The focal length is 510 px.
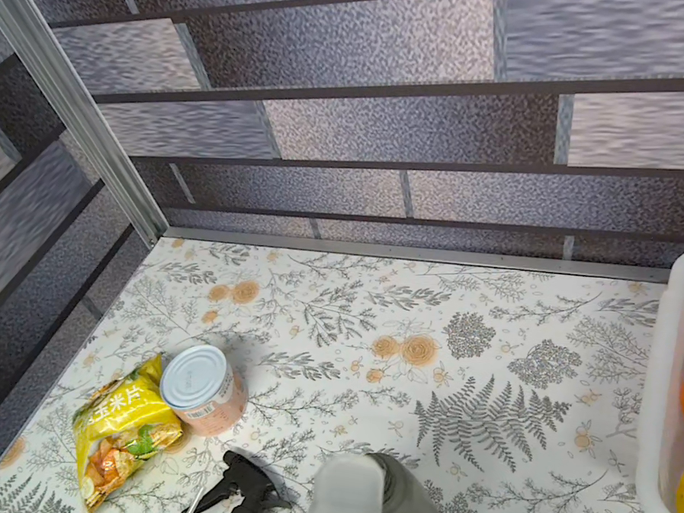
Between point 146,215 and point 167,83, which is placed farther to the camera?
point 146,215

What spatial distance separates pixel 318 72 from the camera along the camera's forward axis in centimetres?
59.5

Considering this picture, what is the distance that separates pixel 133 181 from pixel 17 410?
0.341m

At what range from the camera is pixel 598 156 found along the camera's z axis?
0.544 metres

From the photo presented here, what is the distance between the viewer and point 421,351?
57.7 cm

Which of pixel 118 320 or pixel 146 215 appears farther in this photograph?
pixel 146 215

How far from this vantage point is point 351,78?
585mm

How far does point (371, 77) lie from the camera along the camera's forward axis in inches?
22.71

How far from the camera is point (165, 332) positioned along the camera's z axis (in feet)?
2.266

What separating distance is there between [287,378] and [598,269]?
397 millimetres

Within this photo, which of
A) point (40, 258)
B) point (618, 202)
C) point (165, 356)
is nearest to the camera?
point (618, 202)

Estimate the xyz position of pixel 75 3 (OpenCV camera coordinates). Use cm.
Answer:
(-31.1, -27.5, 64.2)

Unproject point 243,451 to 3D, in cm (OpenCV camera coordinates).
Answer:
(-10.3, 19.7, 54.4)

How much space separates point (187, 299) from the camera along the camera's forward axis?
72.3 cm

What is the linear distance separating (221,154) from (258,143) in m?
0.068

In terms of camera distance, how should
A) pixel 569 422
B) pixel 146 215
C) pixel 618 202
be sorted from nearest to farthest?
pixel 569 422, pixel 618 202, pixel 146 215

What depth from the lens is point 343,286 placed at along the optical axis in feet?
2.207

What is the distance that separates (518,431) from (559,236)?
0.824 ft

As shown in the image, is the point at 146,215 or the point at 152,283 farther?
the point at 146,215

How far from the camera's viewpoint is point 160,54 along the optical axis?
0.652 meters

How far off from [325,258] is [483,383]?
279mm

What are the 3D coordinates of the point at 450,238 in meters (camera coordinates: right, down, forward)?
(0.150, -0.021, 0.692)
